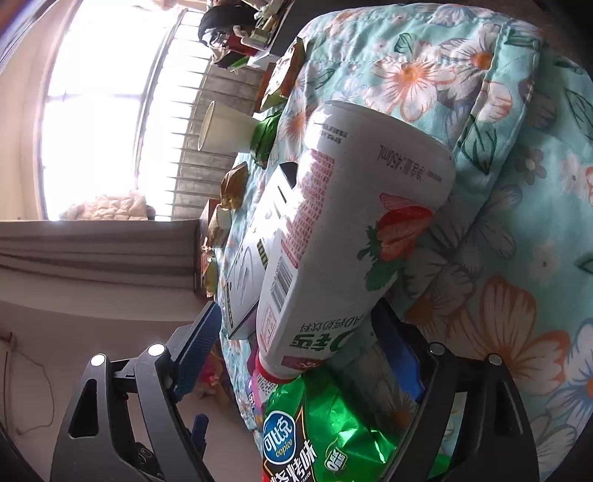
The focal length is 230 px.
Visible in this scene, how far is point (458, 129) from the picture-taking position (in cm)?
7.5

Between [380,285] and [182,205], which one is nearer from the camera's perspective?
[380,285]

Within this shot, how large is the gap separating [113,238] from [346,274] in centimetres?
151.9

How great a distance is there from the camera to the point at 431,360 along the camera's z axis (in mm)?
63

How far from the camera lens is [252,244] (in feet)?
0.720

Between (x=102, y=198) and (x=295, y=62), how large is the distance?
2160 millimetres

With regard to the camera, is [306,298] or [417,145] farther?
[306,298]

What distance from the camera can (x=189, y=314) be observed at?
1.262 m

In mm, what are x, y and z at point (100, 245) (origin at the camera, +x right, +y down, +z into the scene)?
(-1201, 7, 1049)

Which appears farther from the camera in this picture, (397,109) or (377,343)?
(377,343)

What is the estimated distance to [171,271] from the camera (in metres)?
1.373

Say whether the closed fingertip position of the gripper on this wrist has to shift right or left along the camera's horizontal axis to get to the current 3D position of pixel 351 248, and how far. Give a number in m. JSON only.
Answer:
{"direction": "right", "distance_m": 0.018}

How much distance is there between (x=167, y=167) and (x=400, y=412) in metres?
2.430

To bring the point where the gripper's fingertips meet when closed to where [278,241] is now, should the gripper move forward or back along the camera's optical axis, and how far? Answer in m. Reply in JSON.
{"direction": "back", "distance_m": 0.027}

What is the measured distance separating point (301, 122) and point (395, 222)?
165 millimetres

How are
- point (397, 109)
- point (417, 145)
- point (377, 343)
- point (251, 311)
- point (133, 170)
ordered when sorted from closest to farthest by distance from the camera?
point (417, 145) < point (397, 109) < point (377, 343) < point (251, 311) < point (133, 170)

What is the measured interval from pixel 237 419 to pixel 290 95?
173.8cm

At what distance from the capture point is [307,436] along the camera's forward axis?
12.6 centimetres

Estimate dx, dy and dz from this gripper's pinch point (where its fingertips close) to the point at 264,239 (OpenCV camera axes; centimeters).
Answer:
(-2.7, -4.1, 7.1)

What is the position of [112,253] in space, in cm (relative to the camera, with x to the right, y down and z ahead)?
(-114.1, 5.8, 111.0)

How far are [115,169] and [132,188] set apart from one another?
1.064ft

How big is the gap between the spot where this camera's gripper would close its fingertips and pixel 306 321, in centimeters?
3.2

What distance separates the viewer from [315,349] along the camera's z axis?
0.360 ft

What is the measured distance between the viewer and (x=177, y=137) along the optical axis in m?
1.803

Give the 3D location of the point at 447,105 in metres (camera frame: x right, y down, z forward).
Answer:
(0.074, -0.068, 0.077)

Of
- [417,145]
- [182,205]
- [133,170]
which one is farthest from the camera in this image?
[182,205]

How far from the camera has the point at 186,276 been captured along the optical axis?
1.422 m
